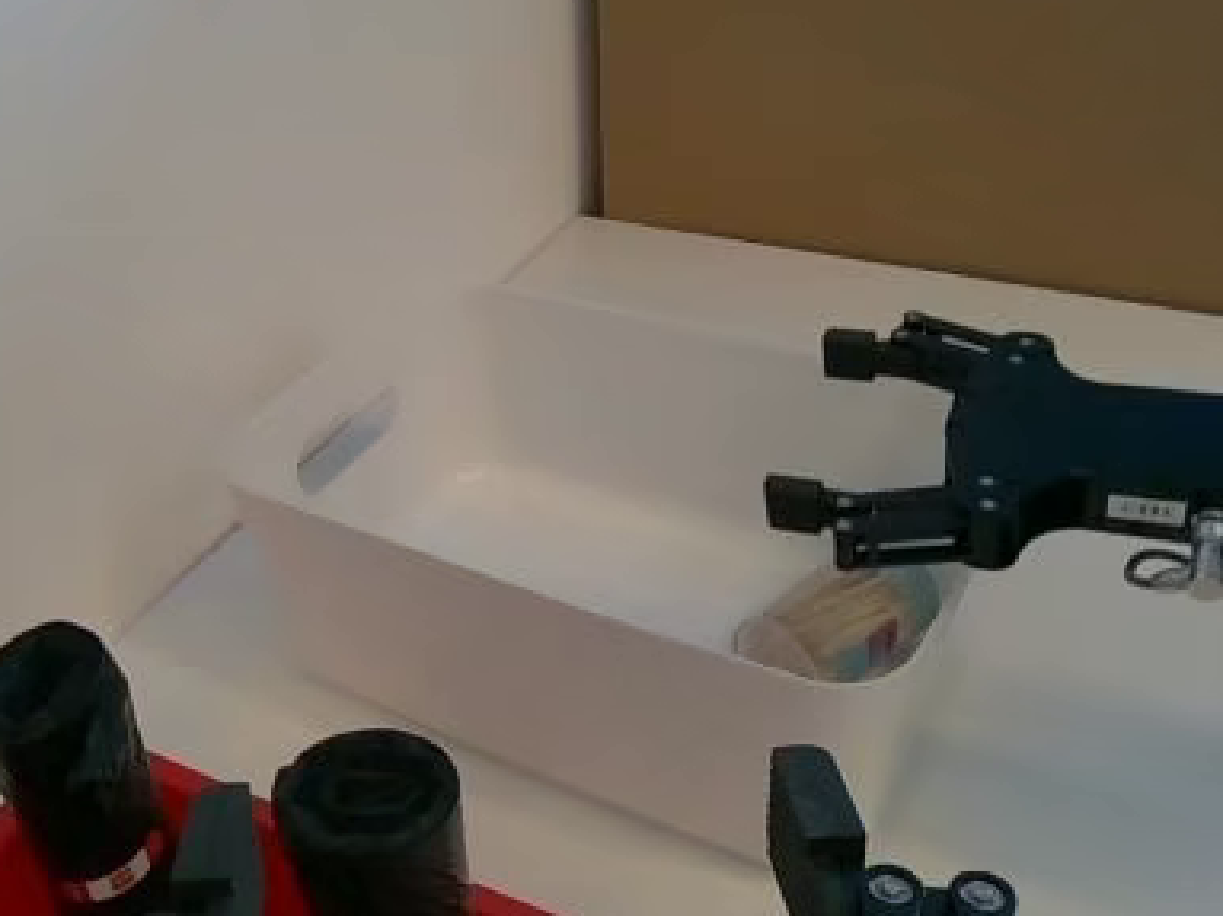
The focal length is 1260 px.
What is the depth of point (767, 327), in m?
0.83
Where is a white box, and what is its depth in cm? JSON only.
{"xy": [502, 509], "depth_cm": 67.5}
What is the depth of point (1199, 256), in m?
0.79
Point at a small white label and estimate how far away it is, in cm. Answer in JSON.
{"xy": [1128, 509], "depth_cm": 36.7}
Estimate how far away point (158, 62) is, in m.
0.57
